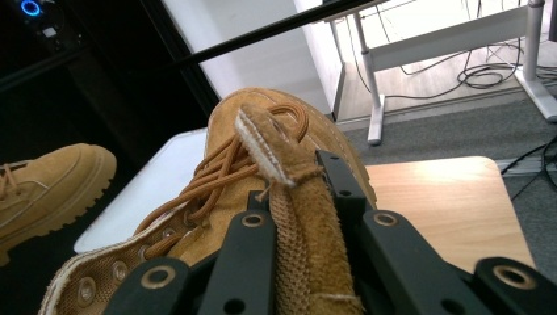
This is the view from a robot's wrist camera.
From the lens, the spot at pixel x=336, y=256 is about 7 cm away.
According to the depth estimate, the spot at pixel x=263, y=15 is 153 cm from the camera.
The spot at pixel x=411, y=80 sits 190 cm from the camera.
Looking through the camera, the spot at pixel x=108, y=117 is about 141 cm away.
